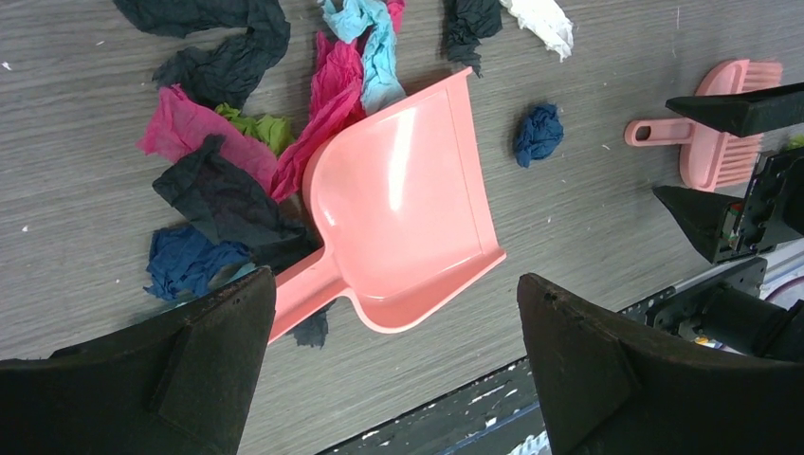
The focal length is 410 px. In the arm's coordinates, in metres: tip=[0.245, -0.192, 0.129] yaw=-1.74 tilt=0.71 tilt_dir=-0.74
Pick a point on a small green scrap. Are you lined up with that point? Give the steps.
Small green scrap: at (269, 128)
Where the gripper would land if it went straight down: (323, 215)
Gap right in the image: about -0.026 m
Gap up in the image: about 0.049 m
Image right, in the arm's axes = (cos(yaw), sin(yaw)) = (cos(-1.74), sin(-1.74)) = (-0.168, -0.986)
Image up, in the arm's axes = (-sin(yaw), cos(yaw)) = (0.986, -0.168)
Move = gap right * image right + gap up * image up = -0.026 * (-0.168, -0.986) + 0.049 * (0.986, -0.168) = (0.053, 0.017) m
Target = tip + move = (0.245, -0.192) + (0.053, 0.017) = (0.298, -0.175) m
Length of the move = sqrt(0.053^2 + 0.017^2) = 0.056 m
Lined up (within 0.02 m)? 0.056 >= 0.02, so no
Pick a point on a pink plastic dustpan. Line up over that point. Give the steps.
Pink plastic dustpan: at (394, 191)
Where the gripper would land if it went straight down: (323, 215)
Gap right in the image: about 0.049 m
Gap up in the image: about 0.008 m
Image right, in the arm's axes = (cos(yaw), sin(yaw)) = (cos(-1.74), sin(-1.74)) = (-0.168, -0.986)
Image up, in the arm's axes = (-sin(yaw), cos(yaw)) = (0.986, -0.168)
Move = gap right * image right + gap up * image up = 0.049 * (-0.168, -0.986) + 0.008 * (0.986, -0.168) = (0.000, -0.050) m
Target = tip + move = (0.245, -0.192) + (0.000, -0.050) = (0.245, -0.242) m
Length of the move = sqrt(0.000^2 + (-0.050)^2) = 0.050 m
Already lined up (within 0.02 m)? 0.050 >= 0.02, so no
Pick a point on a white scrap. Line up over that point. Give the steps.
White scrap: at (551, 23)
Where the gripper would land if it went straight down: (323, 215)
Gap right in the image: about 0.151 m
Gap up in the image: about 0.113 m
Image right, in the arm's axes = (cos(yaw), sin(yaw)) = (cos(-1.74), sin(-1.74)) = (-0.168, -0.986)
Image up, in the arm's axes = (-sin(yaw), cos(yaw)) = (0.986, -0.168)
Move = gap right * image right + gap up * image up = 0.151 * (-0.168, -0.986) + 0.113 * (0.986, -0.168) = (0.086, -0.168) m
Target = tip + move = (0.245, -0.192) + (0.086, -0.168) = (0.331, -0.360) m
Length of the move = sqrt(0.086^2 + (-0.168)^2) = 0.189 m
Already lined up (within 0.02 m)? 0.189 >= 0.02, so no
